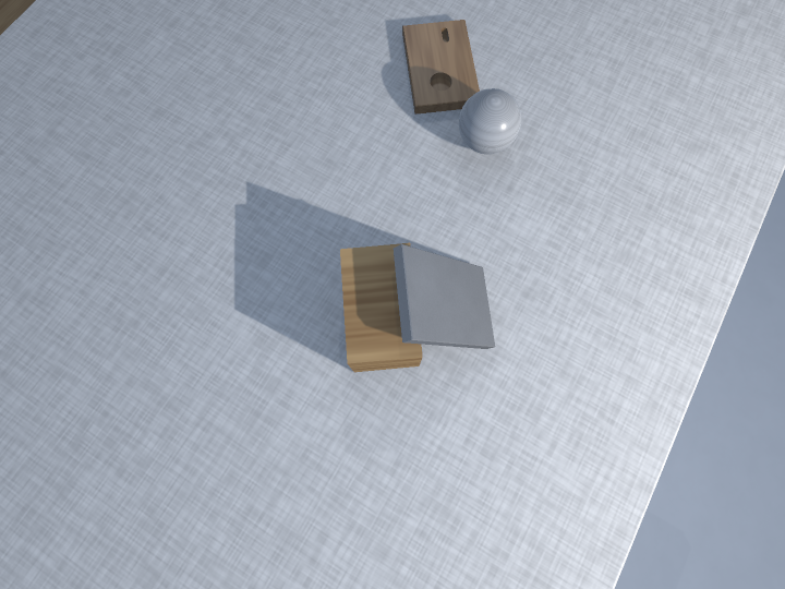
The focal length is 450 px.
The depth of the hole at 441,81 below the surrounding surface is 0.5cm.
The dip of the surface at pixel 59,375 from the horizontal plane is 0°.
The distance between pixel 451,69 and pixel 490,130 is 7.4cm.
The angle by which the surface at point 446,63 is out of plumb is 90°.
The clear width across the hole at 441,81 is 1.6cm.
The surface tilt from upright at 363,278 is 90°.
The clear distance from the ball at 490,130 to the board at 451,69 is 1.0cm.
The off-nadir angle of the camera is 16°.
